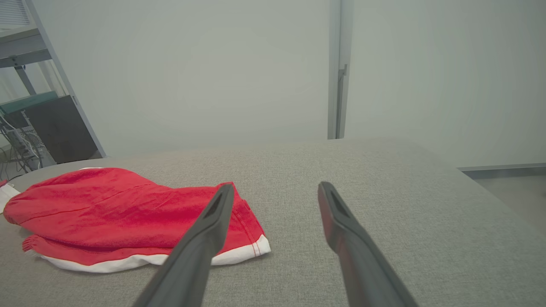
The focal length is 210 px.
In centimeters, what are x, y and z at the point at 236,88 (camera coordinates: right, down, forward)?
(-12.9, -29.5, 75.0)

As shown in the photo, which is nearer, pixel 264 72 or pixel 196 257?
pixel 196 257

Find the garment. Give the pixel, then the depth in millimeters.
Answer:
[128,213], 276 millimeters

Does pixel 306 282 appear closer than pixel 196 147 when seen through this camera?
Yes

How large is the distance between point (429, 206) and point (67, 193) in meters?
0.515

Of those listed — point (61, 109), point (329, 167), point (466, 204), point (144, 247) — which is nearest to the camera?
point (144, 247)

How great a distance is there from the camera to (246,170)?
15.35 inches

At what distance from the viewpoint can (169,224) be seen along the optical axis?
10.71 inches

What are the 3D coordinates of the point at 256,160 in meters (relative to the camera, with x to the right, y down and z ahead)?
(-0.034, -0.020, 0.425)

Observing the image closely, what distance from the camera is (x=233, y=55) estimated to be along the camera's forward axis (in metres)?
0.696

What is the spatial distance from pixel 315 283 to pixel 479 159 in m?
1.056

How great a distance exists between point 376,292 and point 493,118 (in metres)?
1.095

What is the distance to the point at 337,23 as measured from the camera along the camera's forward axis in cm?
64.0

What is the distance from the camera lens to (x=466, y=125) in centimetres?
77.9

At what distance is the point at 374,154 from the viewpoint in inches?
16.62

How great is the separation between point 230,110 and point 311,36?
37.1 cm

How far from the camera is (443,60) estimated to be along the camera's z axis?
67.2 cm

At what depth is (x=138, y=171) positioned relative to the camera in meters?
0.433
